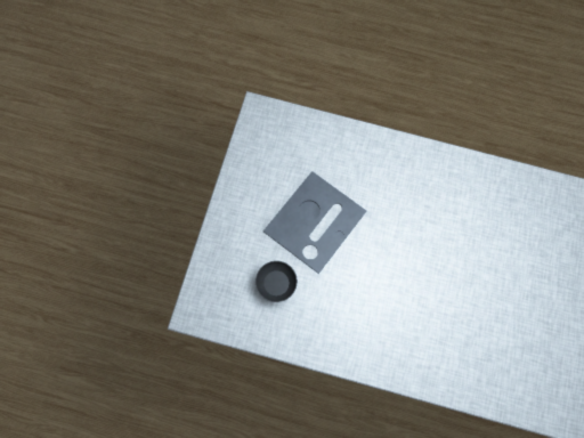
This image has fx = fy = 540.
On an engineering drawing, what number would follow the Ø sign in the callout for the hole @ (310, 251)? approx. 3.2 centimetres
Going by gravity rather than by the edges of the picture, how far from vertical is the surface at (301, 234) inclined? approx. 90°
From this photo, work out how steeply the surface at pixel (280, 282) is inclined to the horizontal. approx. 0°
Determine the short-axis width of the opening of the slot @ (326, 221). approx. 2.1 centimetres
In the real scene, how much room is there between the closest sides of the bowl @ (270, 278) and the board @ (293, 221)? approx. 3.0 centimetres
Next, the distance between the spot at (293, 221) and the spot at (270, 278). approx. 12.9 centimetres
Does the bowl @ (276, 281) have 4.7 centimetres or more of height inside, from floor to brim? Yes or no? no
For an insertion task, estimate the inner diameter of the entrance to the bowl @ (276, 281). approx. 8.2 centimetres
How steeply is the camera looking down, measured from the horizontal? approx. 73°
